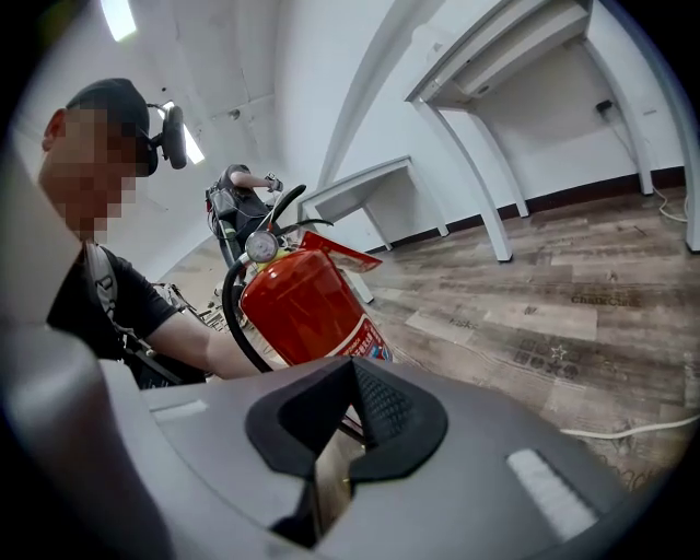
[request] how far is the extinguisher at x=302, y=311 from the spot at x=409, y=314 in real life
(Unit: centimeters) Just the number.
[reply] 58.3
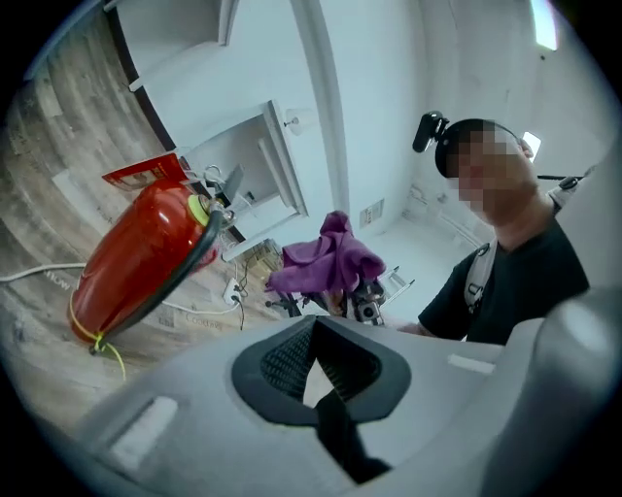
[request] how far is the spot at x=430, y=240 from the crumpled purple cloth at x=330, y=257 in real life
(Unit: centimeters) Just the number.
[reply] 313.3
